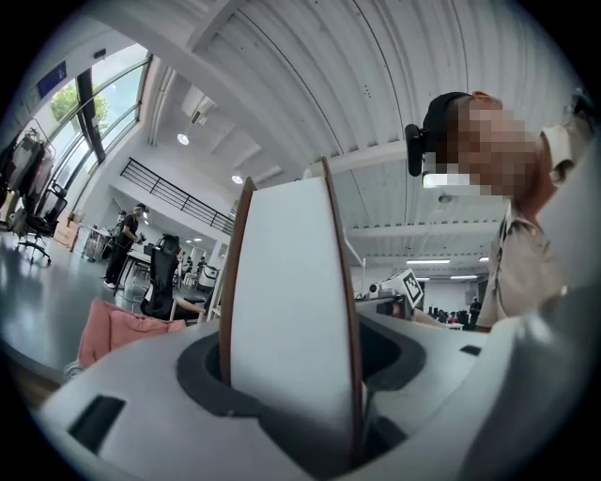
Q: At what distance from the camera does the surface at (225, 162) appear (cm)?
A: Looks like 595.4 centimeters.
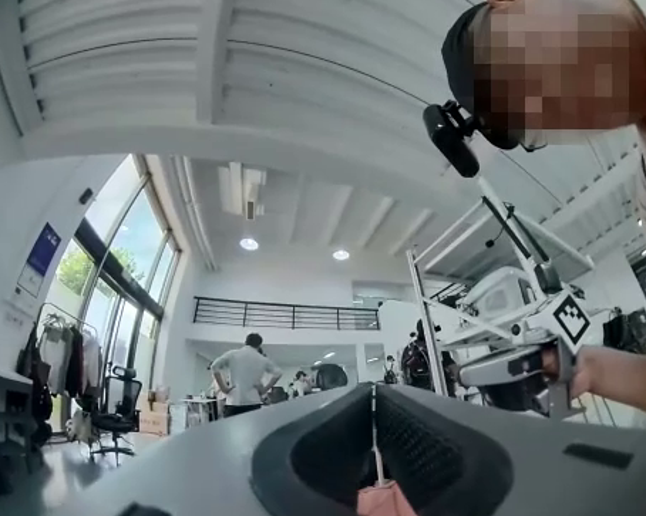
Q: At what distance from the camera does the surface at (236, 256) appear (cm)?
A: Looks like 732.4 centimeters.
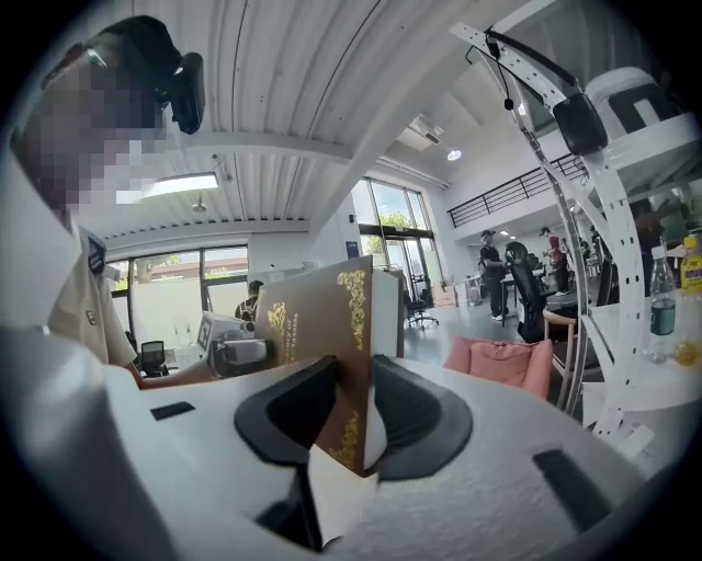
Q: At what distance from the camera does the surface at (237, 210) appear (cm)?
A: Looks like 231.0 centimeters.
